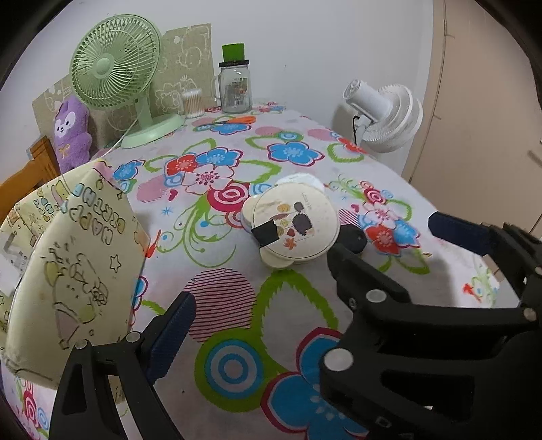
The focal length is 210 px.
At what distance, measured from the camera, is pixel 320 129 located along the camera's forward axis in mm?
362

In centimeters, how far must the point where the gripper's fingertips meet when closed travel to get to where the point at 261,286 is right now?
2.2

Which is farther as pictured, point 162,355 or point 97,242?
point 97,242

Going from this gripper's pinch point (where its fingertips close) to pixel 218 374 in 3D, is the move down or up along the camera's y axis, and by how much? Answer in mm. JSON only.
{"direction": "down", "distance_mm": 52}

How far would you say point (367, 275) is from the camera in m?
0.076

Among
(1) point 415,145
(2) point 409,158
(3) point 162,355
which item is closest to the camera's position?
(3) point 162,355

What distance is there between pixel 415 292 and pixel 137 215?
0.291 metres

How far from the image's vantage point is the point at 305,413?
0.090 meters

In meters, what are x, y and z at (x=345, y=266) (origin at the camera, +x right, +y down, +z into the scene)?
(0.033, 0.014, 0.091)

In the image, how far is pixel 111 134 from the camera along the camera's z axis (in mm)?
418

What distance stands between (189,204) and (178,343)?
0.529 feet

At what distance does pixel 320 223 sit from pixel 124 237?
15.8 cm

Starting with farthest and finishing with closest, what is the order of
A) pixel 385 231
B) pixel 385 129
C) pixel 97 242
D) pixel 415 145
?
pixel 415 145 > pixel 385 129 > pixel 385 231 > pixel 97 242

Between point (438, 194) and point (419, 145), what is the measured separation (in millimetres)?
295

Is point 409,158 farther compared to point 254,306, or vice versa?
point 409,158

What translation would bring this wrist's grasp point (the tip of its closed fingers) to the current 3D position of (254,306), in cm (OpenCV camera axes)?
(-1.3, 1.4, 0.9)

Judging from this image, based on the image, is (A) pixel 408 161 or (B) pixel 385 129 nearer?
(B) pixel 385 129

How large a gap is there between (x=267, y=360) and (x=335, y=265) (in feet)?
0.241

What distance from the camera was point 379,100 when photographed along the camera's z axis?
0.503 m

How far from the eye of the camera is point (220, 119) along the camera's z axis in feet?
1.366

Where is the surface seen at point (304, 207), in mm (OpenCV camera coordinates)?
(26, -24, 172)

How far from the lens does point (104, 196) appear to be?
10.8 centimetres

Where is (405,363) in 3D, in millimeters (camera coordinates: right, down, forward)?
(35, 33, 39)

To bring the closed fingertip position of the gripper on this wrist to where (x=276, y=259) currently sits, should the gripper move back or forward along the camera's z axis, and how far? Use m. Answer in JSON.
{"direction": "forward", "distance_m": 0.025}

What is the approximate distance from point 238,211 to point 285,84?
586mm

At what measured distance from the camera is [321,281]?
152 millimetres

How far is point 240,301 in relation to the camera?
14.2cm
